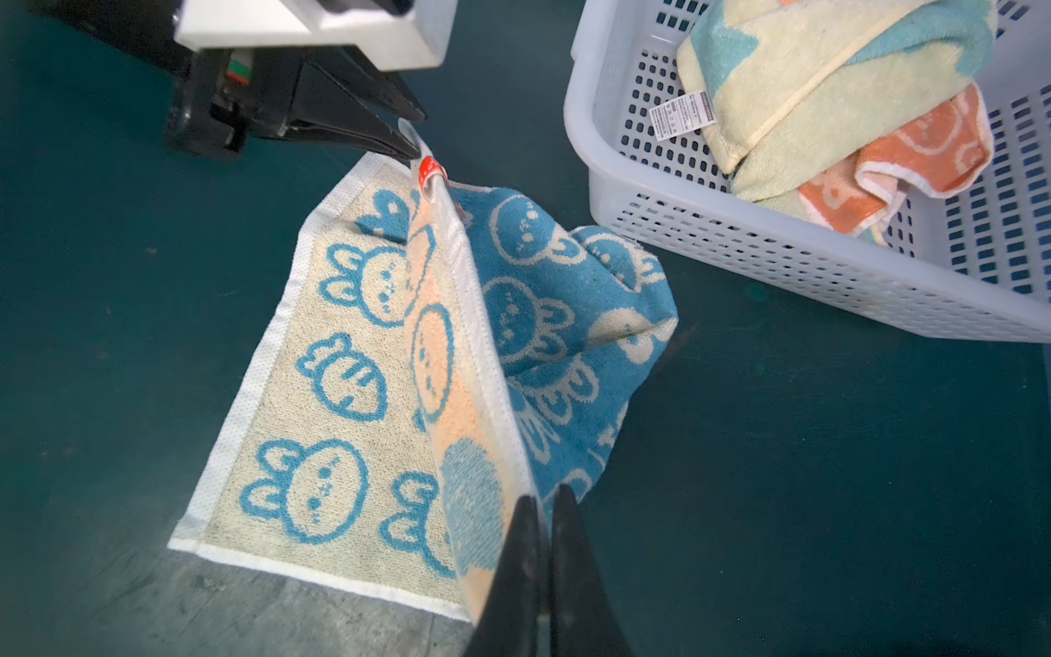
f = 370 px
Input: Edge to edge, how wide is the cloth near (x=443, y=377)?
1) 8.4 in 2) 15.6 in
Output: 1
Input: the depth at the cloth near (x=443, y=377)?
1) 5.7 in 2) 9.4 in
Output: 1
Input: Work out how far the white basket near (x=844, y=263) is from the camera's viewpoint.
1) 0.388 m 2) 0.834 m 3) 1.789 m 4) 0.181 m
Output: 4
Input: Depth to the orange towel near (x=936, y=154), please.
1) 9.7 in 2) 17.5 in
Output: 1
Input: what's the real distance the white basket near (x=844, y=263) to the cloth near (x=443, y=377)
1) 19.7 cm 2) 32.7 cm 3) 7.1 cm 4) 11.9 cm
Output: 1
